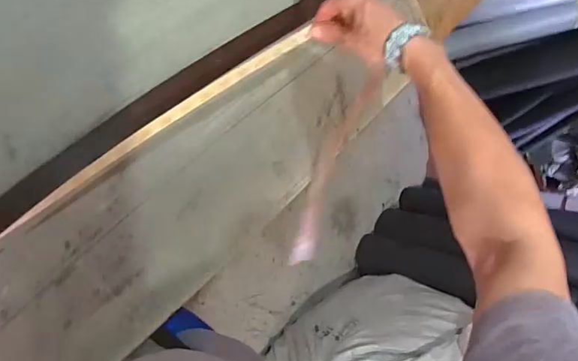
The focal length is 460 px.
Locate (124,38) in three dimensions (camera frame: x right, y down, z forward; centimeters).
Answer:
(-17.0, -15.2, 44.8)

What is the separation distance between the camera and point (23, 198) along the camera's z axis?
0.390m

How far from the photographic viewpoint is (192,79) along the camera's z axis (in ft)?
1.683

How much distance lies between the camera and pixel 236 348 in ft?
1.845

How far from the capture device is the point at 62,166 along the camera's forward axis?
1.375 feet

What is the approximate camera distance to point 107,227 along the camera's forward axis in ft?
1.461

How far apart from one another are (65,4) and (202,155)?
0.744 ft

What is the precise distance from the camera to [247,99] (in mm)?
553

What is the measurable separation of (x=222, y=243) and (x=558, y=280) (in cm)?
36.3

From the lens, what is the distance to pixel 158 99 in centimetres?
49.0

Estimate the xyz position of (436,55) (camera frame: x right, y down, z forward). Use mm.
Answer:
(144, -120, 420)

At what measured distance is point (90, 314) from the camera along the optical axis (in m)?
0.430

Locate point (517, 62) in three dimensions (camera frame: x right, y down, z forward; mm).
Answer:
(1233, -629, 2193)

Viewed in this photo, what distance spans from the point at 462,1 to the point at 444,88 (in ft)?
2.200

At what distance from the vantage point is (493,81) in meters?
2.388
